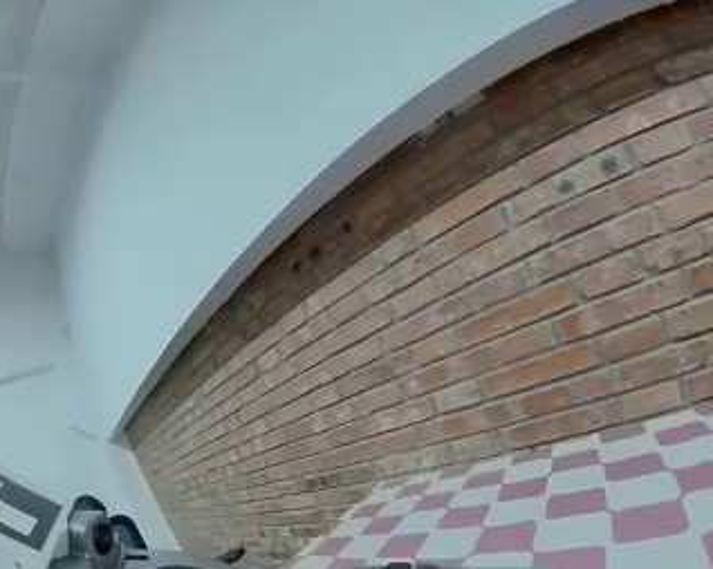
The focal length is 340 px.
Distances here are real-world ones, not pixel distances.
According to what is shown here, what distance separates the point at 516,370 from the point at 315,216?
0.614 metres

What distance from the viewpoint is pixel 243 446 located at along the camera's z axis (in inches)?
46.28

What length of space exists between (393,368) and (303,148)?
1.695ft

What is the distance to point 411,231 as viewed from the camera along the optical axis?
737 mm

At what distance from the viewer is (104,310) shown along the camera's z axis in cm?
169.1

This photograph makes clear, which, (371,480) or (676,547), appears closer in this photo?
(676,547)

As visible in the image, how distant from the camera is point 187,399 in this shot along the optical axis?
1425 mm

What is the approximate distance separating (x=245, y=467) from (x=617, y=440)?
125.8cm

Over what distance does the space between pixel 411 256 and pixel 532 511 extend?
1.786 feet

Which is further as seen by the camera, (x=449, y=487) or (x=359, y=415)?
(x=359, y=415)

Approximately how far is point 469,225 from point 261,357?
0.743 meters

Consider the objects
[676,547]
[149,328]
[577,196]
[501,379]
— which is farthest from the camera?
[149,328]

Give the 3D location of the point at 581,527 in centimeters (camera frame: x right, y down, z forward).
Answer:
(25.9, 26.6, 26.6)

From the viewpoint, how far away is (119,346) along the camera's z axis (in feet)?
5.161

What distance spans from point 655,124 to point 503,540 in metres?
0.708

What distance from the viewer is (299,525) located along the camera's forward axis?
3.314 feet

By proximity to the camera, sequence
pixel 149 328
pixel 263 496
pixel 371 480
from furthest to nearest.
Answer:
pixel 149 328 > pixel 263 496 > pixel 371 480

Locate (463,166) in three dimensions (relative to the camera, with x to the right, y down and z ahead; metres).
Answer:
(0.201, -0.240, 0.669)

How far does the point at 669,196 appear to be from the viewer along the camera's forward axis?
442 mm

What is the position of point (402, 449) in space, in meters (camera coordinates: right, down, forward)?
(0.105, 0.392, 0.743)

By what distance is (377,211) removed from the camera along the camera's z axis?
789 mm

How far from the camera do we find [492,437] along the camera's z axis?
0.609 metres

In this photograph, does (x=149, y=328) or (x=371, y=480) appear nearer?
(x=371, y=480)
